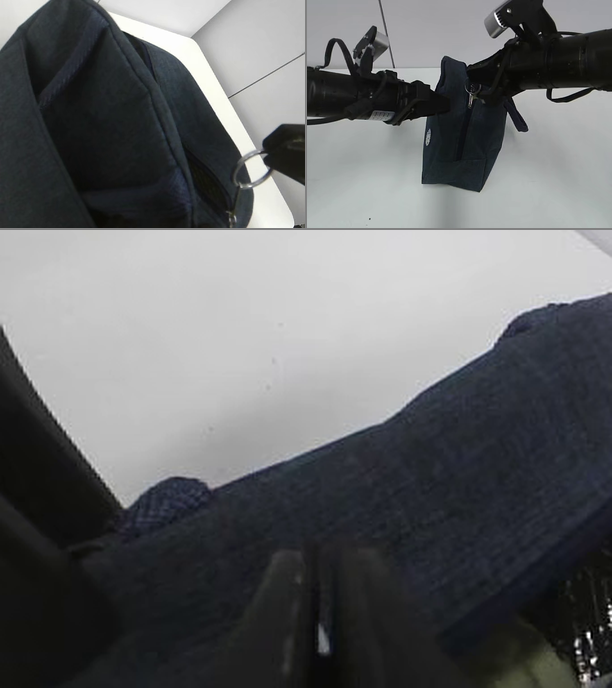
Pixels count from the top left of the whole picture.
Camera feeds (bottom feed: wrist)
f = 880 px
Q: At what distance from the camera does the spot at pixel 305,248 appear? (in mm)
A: 528mm from the camera.
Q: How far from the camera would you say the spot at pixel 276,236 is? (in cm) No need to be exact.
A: Around 53cm.
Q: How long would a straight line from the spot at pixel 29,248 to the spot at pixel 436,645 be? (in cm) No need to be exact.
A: 48cm or so.
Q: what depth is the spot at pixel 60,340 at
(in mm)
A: Depth: 468mm.
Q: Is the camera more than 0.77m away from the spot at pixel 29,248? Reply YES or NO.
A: NO
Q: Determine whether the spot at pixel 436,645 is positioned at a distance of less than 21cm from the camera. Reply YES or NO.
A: YES
